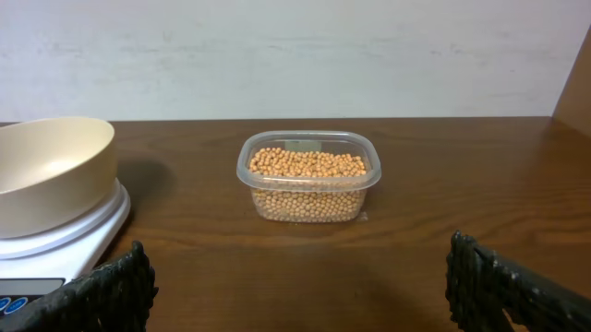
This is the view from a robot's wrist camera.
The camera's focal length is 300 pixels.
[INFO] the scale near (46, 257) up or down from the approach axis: down
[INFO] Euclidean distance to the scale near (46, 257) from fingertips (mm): 302
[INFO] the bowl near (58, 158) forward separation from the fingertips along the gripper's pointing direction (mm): 263
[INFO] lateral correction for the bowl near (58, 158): left
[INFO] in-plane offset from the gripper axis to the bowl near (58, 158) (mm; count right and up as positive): (-291, -74)
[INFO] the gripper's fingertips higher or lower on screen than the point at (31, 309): higher
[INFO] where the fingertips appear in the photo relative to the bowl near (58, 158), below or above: below
